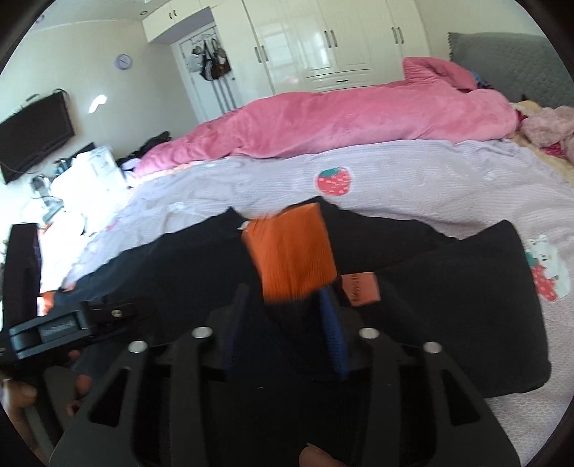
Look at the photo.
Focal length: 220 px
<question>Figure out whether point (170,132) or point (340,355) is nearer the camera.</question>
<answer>From the camera's viewpoint, the closer of point (340,355) and point (170,132) is point (340,355).</answer>
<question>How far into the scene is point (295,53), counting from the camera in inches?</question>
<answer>Point (295,53) sits 71.7 inches from the camera.</answer>
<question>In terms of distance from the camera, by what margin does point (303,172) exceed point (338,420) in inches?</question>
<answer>Seen from the camera, point (303,172) lies further off than point (338,420) by about 10.8 inches.</answer>
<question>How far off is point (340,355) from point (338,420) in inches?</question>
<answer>In the real scene, point (338,420) and point (340,355) are separated by 2.8 inches, point to point.</answer>
